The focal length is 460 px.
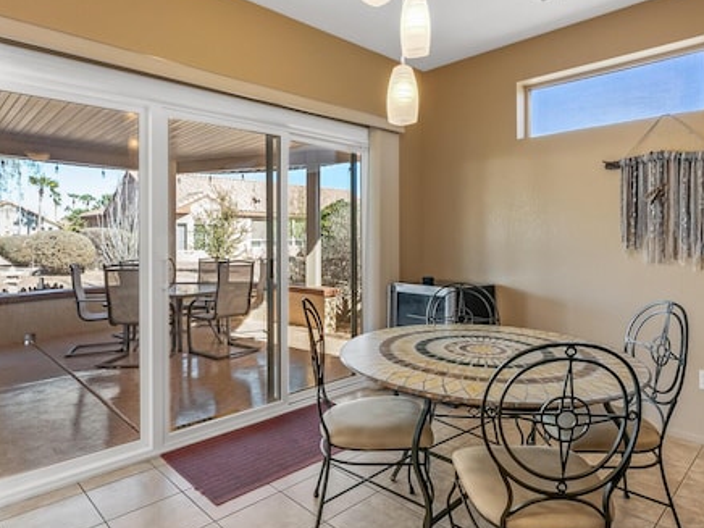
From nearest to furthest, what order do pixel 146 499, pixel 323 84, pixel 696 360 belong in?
pixel 146 499 < pixel 696 360 < pixel 323 84

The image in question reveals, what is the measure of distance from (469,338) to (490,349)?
22 cm

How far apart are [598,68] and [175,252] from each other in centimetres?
308

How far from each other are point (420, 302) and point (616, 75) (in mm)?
2113

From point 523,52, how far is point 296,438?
319 cm

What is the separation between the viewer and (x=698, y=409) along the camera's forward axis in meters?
2.80

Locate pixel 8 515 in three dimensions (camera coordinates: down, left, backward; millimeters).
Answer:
(1123, 1535, -2149)

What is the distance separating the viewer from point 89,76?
2357 millimetres

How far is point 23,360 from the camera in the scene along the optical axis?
2.58 m

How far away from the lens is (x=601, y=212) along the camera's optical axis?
10.1ft

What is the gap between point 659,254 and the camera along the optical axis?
2.85m

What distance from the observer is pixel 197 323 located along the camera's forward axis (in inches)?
140

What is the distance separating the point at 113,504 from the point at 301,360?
1801 mm

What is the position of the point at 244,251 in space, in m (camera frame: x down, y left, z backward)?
(-0.10, 0.76, -3.32)

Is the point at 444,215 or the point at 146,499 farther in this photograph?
the point at 444,215

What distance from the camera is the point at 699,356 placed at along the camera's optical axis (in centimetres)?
277

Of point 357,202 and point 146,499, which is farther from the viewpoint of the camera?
point 357,202

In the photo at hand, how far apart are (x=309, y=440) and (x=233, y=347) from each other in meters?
1.11

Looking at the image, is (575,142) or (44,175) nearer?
(44,175)

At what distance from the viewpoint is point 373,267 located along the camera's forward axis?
12.5 ft

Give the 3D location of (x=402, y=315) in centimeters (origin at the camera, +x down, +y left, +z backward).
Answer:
(41, -42, -377)

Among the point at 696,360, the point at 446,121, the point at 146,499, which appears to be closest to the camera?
the point at 146,499

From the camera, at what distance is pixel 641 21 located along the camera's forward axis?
287 centimetres
